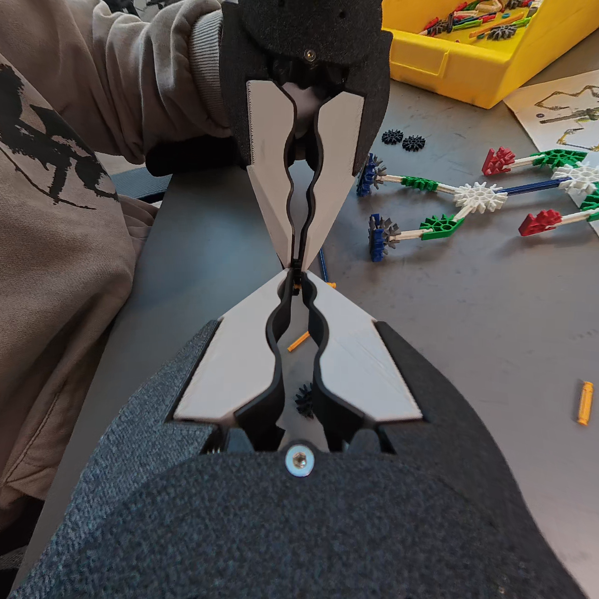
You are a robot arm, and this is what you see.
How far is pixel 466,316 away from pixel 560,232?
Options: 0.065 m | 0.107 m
0.107 m
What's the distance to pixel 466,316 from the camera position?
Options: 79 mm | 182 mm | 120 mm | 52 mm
182 mm
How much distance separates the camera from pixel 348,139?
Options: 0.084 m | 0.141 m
0.141 m
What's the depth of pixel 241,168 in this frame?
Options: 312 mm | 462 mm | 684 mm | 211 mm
312 mm
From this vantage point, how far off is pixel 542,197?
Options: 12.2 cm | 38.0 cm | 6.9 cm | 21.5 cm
21.5 cm
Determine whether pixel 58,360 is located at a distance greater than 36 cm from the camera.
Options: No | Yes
No
